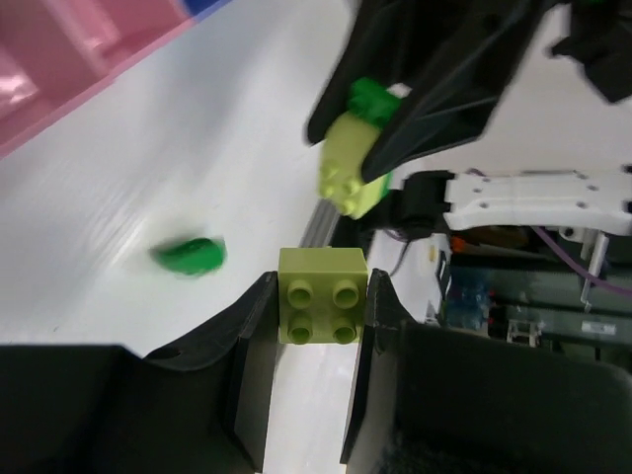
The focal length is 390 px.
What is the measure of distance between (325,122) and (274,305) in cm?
10.7

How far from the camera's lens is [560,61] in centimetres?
60.4

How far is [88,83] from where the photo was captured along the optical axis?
0.20m

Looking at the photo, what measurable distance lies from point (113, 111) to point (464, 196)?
39.7cm

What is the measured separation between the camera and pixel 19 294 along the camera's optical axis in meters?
0.23

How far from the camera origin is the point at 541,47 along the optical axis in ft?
1.95

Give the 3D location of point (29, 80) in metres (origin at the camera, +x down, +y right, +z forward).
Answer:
(-0.097, -0.174, 0.232)

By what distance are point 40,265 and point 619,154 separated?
0.87 metres

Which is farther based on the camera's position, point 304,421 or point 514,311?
point 514,311

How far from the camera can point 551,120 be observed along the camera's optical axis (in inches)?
27.19

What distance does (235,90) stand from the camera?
1.248 feet

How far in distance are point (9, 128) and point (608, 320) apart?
16.800 feet

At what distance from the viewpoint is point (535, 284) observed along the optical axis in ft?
13.41

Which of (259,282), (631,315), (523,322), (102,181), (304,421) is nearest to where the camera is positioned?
(259,282)

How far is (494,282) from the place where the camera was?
425.9 cm

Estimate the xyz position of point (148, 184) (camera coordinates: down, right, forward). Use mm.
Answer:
(-44, -132, 304)

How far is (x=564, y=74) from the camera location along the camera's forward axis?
0.62 metres

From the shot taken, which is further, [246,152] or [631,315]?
[631,315]

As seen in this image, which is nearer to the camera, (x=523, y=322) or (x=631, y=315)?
(x=631, y=315)

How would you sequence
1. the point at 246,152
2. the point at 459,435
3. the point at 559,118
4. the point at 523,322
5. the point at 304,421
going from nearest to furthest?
1. the point at 459,435
2. the point at 246,152
3. the point at 304,421
4. the point at 559,118
5. the point at 523,322

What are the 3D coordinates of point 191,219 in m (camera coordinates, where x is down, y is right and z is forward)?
(-0.018, -0.110, 0.340)

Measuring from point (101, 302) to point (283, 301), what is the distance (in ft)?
0.66

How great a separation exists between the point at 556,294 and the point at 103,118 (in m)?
4.70
